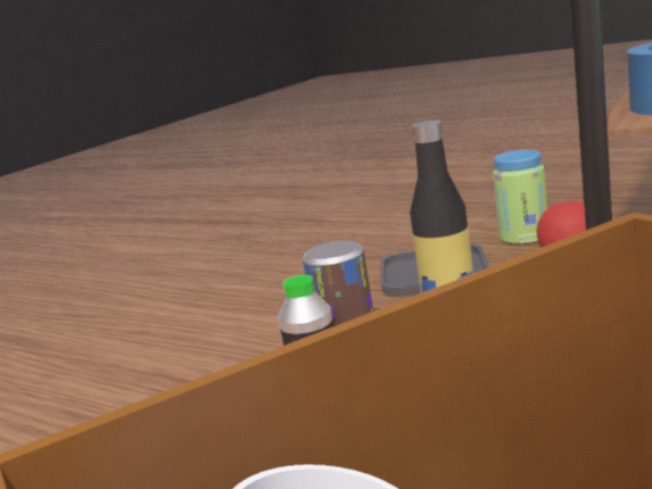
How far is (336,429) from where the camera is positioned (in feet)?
1.275

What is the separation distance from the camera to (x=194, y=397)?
34.8 centimetres

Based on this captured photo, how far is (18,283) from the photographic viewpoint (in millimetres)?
1362

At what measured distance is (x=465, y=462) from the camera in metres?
0.435

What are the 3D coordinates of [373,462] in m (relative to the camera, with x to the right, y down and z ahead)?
(0.025, 0.113, 0.404)

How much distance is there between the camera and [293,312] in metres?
0.776

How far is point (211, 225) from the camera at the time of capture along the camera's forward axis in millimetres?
1516

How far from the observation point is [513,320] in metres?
0.433

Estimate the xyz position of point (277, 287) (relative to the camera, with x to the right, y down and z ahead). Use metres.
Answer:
(-0.070, 0.061, 1.116)

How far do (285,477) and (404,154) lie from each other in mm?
1555

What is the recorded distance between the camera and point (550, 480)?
47.2cm

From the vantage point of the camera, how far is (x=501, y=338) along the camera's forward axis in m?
0.431

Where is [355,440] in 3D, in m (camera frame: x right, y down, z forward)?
(0.015, 0.100, 0.396)
